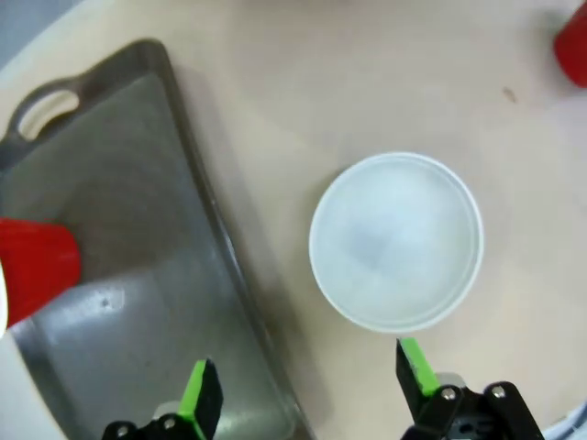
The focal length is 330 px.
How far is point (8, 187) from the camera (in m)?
0.27
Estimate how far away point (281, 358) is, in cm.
25.8
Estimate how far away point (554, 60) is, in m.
0.22
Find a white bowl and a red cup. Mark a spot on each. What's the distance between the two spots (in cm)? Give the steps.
White bowl: pixel (396, 231), depth ~ 24.3 cm
Red cup: pixel (39, 252), depth ~ 20.2 cm
Gap across the image ~ 27.2 cm
Depth gap = 24.3 - 20.2 = 4.1 cm
Straight-line distance = sqrt(gap across the image**2 + depth gap**2) = sqrt(27.2**2 + 4.1**2) = 27.5 cm
